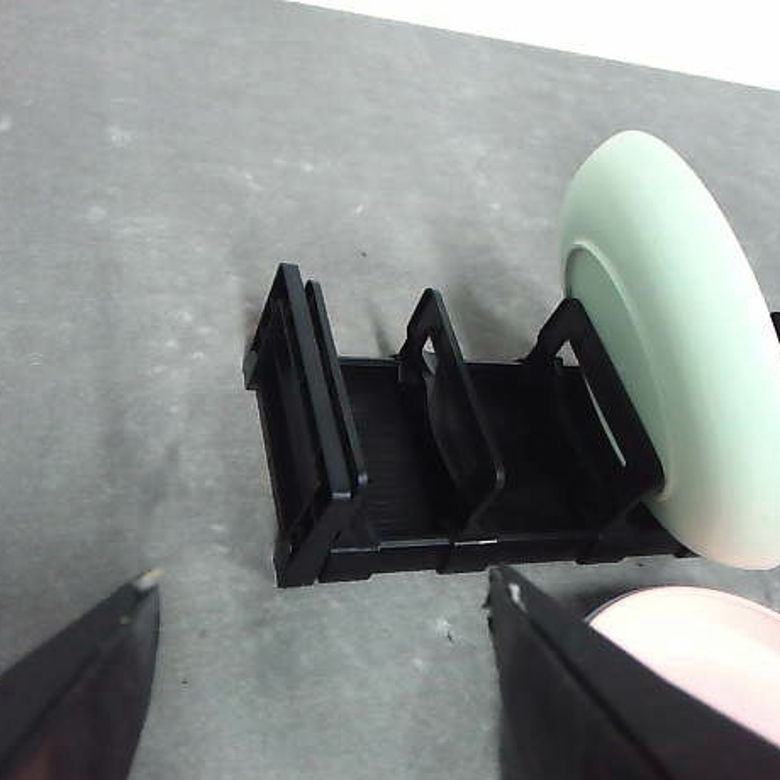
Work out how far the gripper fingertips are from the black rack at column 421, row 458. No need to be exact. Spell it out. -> twenty-seven centimetres
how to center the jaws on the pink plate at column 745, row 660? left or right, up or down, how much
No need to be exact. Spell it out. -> twenty centimetres to the right, then seventeen centimetres down
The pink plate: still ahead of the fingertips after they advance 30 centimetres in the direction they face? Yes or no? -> no
